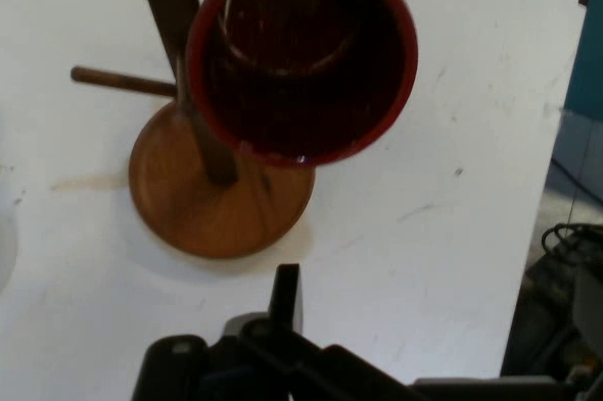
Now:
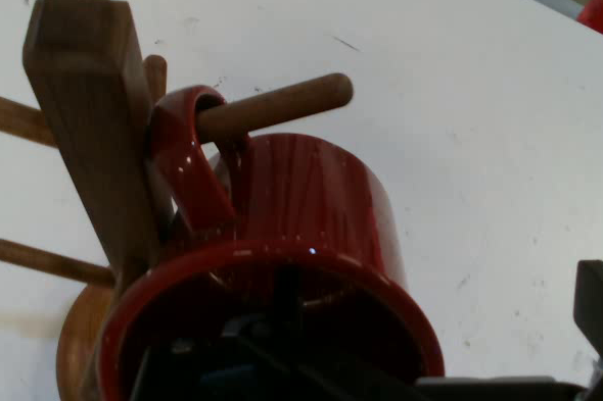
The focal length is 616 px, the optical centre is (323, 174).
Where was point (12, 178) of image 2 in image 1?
[47, 74]
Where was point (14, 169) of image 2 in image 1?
[46, 67]
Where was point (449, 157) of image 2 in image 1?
out of view
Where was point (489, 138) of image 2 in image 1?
out of view
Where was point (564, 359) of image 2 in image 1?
[534, 111]
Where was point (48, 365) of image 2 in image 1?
[125, 206]
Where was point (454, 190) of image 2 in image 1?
[419, 1]
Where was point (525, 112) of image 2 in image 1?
out of view
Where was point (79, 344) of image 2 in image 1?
[145, 182]
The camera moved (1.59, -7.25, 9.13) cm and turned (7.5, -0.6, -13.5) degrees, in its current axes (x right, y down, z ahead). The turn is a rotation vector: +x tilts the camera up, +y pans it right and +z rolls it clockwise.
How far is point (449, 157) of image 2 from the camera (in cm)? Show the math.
In image 1: out of view, so can't triangulate
Estimated depth ≈ 52.0 cm
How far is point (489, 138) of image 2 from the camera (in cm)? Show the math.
In image 1: out of view, so can't triangulate
Estimated depth ≈ 53.4 cm
